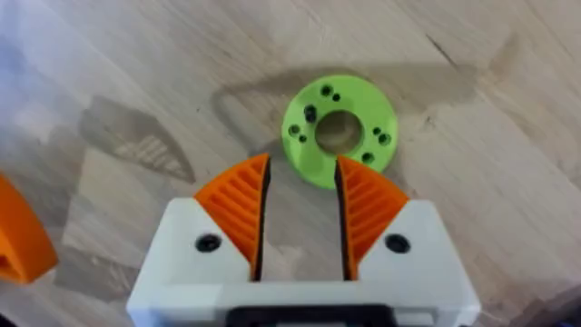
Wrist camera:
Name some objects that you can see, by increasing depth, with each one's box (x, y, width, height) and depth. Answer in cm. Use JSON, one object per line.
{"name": "orange plastic part", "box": [0, 175, 57, 108], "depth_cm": 12.9}
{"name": "green ring", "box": [281, 75, 117, 114], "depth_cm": 24.8}

